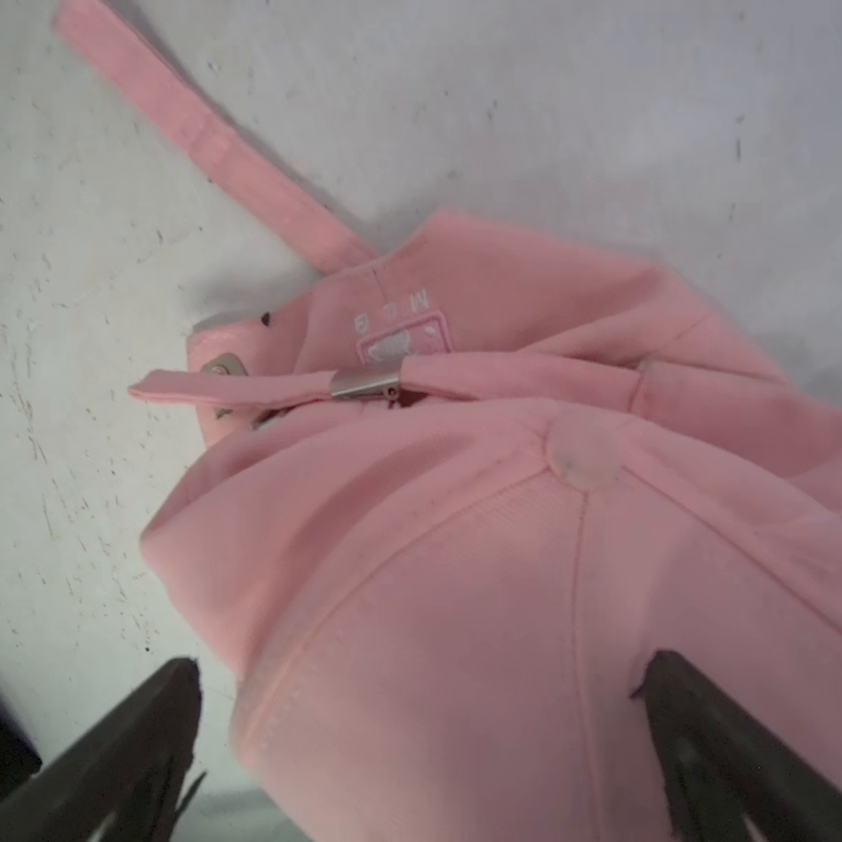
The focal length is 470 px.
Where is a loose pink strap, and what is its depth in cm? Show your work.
Location: (202, 138)
Edges: (190, 159), (228, 118)
Span in the image = √((228 - 190)² + (159 - 118)²) = 56 px
Actual span ≈ 1.8 cm
Distance from the camera = focal length × actual span / span in the image = 470 × 1.8 / 56 = 15.1 cm
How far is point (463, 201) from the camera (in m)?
0.142
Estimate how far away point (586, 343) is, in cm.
12.4
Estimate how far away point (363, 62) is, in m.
0.138
